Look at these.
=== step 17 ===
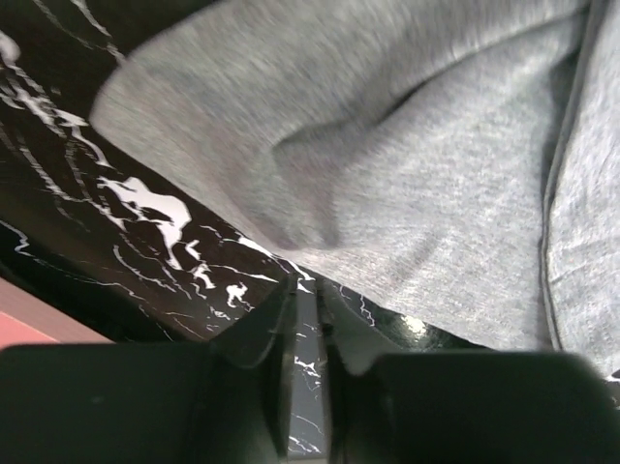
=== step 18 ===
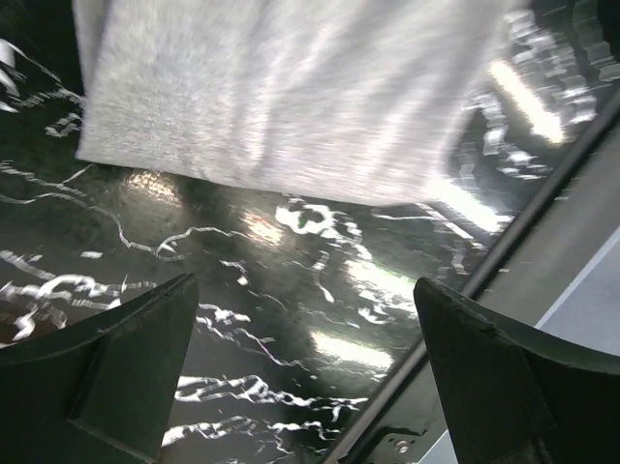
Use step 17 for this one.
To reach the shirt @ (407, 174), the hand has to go right.
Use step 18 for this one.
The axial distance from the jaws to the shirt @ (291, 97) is 10.4 centimetres.
